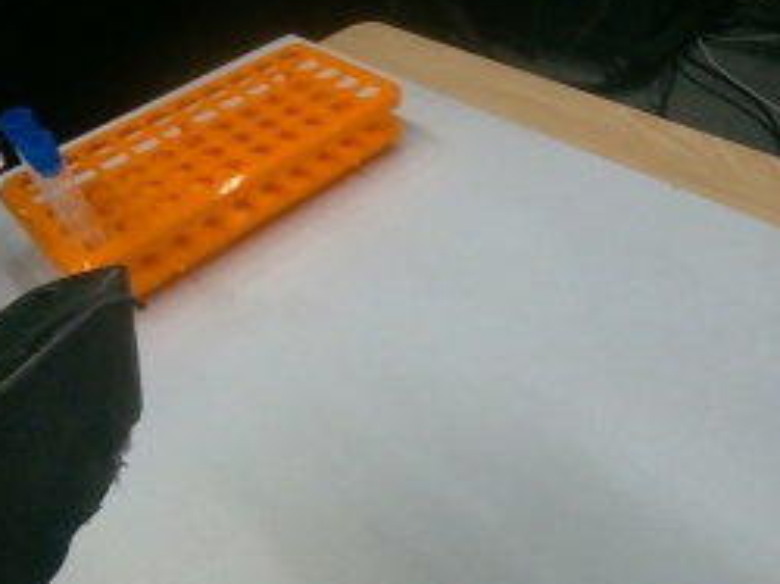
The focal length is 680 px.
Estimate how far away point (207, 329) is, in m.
0.377
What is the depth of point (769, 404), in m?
0.306
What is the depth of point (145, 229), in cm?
37.4
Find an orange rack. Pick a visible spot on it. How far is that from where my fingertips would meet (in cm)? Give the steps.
Where the fingertips would meet: pixel (445, 294), depth: about 11.2 cm
Orange rack: pixel (235, 148), depth: about 42.3 cm
Forward = object depth - fingertip depth = 42.3 - 11.2 = 31.1 cm
Right of the fingertips: about -10.6 cm
Down from the fingertips: about -7.3 cm
Total distance = sqrt(forward^2 + right^2 + down^2) = sqrt(31.1^2 + (-10.6)^2 + (-7.3)^2) = 33.7 cm
